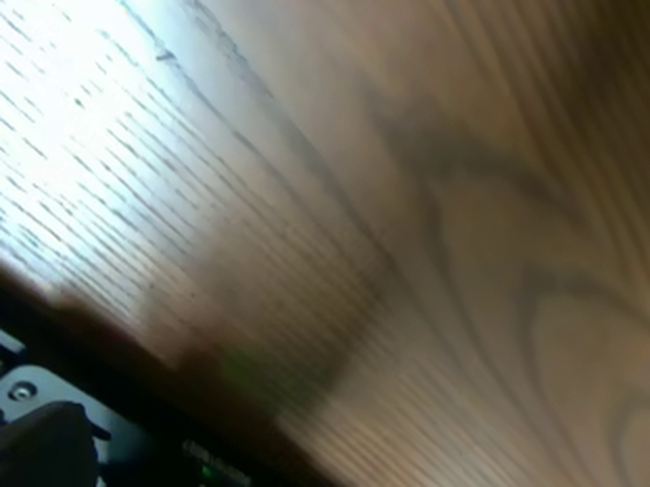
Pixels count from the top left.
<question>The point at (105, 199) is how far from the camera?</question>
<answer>approximately 27.1 centimeters</answer>
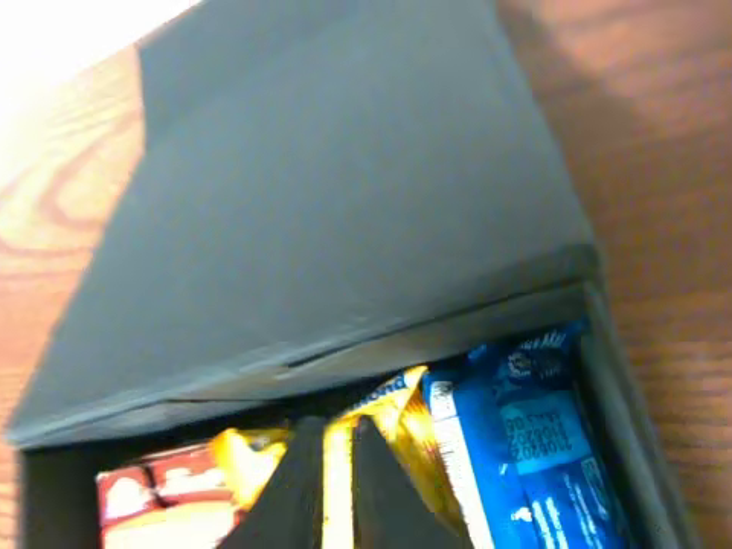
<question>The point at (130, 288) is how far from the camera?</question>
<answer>approximately 18.4 centimeters</answer>
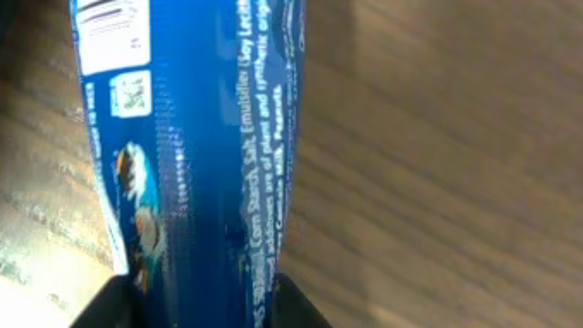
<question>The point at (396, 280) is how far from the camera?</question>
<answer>approximately 14.3 centimeters</answer>
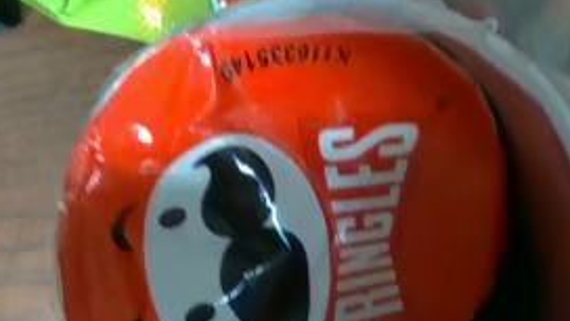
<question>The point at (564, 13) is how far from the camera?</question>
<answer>approximately 14.9 centimeters</answer>
